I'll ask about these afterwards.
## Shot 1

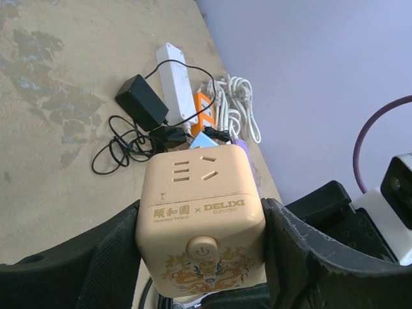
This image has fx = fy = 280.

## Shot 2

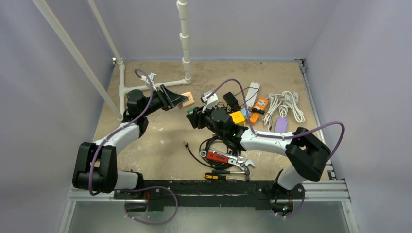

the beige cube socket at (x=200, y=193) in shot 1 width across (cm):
4.8
